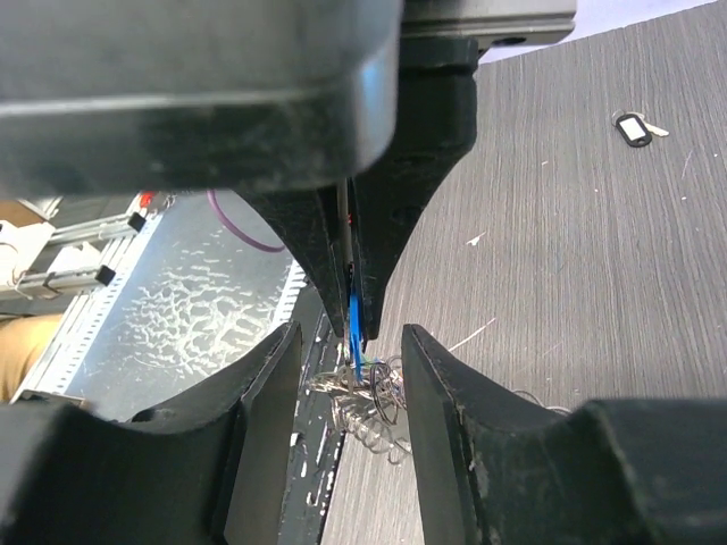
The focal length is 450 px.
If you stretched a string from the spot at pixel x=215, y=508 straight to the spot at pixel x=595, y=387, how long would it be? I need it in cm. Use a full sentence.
Taking depth into account, the spot at pixel x=215, y=508 and the spot at pixel x=595, y=387 are 35.4 cm apart.
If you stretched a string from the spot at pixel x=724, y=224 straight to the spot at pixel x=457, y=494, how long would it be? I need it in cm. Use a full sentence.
Taking depth into account, the spot at pixel x=724, y=224 and the spot at pixel x=457, y=494 are 43.1 cm apart.
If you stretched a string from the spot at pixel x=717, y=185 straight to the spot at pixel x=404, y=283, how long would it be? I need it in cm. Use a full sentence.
Taking depth into account, the spot at pixel x=717, y=185 and the spot at pixel x=404, y=283 are 29.7 cm apart.
